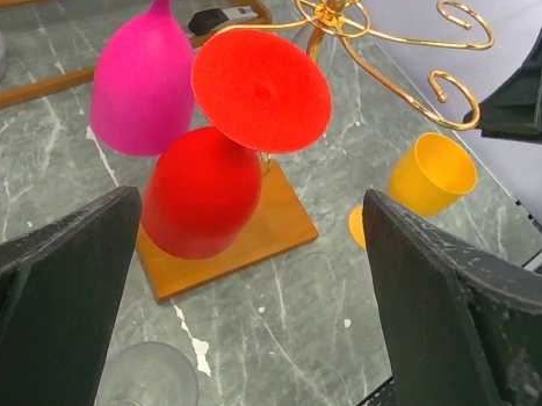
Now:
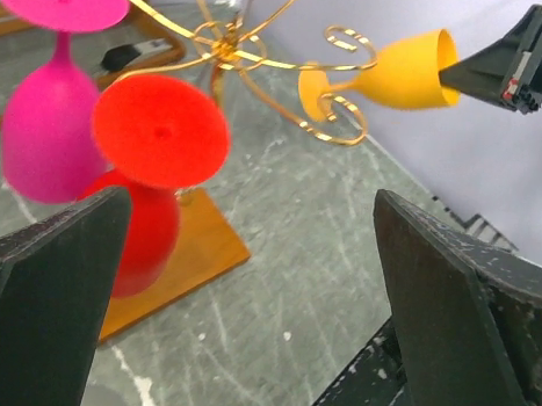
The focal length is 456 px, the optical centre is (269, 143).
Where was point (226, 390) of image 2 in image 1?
[281, 367]
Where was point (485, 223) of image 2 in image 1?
out of view
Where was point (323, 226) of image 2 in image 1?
hidden
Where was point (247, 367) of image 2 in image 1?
[304, 347]
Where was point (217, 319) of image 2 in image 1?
[278, 295]
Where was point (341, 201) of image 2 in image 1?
hidden
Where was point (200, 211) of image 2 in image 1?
[271, 184]
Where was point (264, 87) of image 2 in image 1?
[346, 66]
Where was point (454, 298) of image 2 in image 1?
on the gripper
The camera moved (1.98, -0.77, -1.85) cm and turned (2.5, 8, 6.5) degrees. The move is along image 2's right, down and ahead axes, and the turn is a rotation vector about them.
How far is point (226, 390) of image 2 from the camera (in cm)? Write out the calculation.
In image 1: (281, 367)
Lens distortion: small
With the camera's turn undone = (281, 367) rotated by (-2.5, -8, -6.5) degrees = (244, 394)
Parallax in x = 244 - 226 = 18 px
Pixels from centre = 244 - 269 = -25 px
Depth = (focal length * move right - pixels from centre * move ahead) / parallax = (456 * 1.98 - (-25) * (-1.85)) / 18 = (902.88 - 46.25) / 18 = 856.63 / 18 = 47.6 cm
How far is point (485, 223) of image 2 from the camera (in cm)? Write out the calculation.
In image 1: out of view, so can't triangulate
Estimated depth: about 84.6 cm
